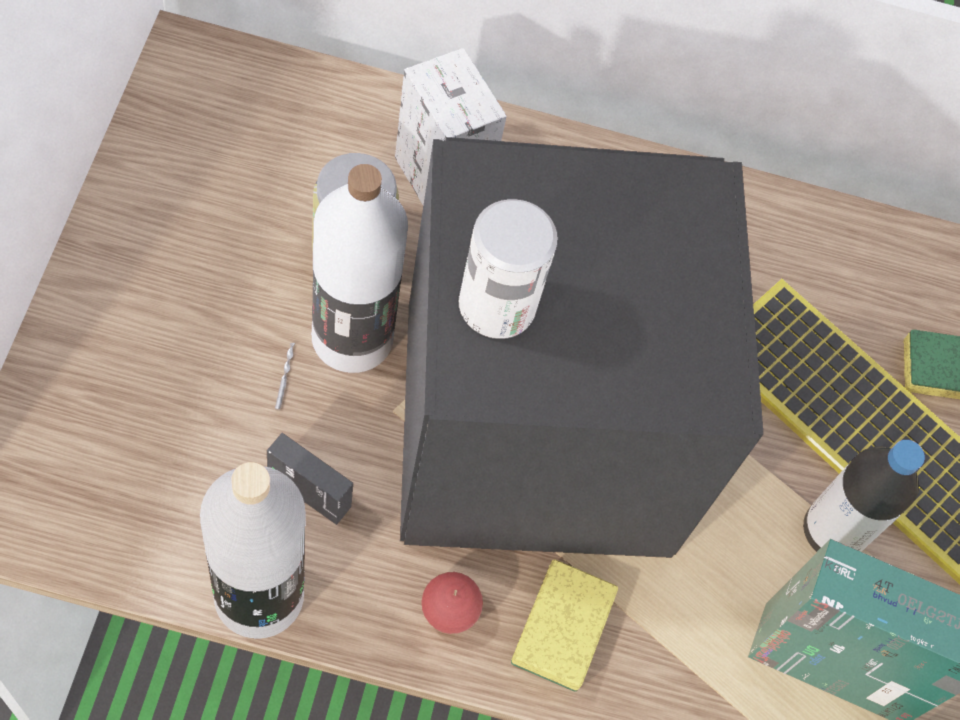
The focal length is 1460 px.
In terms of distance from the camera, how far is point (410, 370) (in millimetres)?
1473

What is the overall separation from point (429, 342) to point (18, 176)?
47.5cm

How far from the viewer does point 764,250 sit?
1688mm

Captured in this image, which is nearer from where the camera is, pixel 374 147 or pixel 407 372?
pixel 407 372

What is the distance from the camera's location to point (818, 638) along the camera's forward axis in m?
1.356

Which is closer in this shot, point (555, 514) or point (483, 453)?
point (483, 453)

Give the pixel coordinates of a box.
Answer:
(312, 478)

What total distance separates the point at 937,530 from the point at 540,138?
62.8cm

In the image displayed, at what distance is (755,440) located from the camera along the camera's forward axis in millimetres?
1229

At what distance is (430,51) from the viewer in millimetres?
1765

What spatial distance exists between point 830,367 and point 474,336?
542 mm

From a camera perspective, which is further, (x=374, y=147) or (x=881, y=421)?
(x=374, y=147)

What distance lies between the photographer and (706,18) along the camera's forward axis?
160.2 cm

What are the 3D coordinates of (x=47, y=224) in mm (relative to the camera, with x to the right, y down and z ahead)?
(-455, -143, 1542)

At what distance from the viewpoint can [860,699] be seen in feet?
4.729

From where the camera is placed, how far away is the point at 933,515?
5.072ft

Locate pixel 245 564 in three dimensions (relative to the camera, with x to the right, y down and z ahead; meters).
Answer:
(-0.195, 0.170, 1.220)

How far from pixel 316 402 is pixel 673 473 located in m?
0.425
